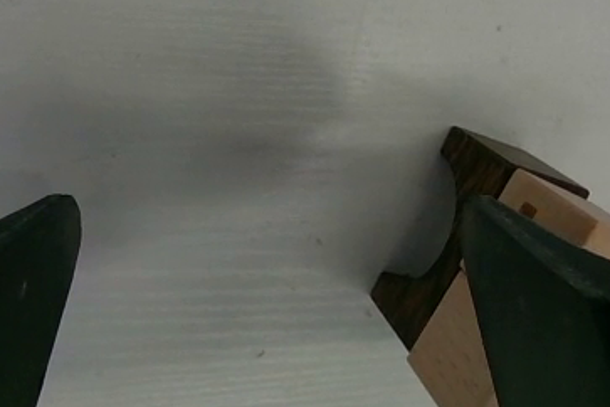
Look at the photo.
**The dark notched block at pixel x=481, y=162: how far in front of the fingers, along the direction the hand points, in m?**
0.030 m

**Which side would I find the dark notched block at pixel x=481, y=162 on relative to my fingers, left or right?**
right

**How far left or right of the fingertips is the light tan block at pixel x=447, y=359, in m?**
right 0.046 m

**What distance is the light tan block at pixel x=447, y=359 from the camera at, in m?**
0.166 m

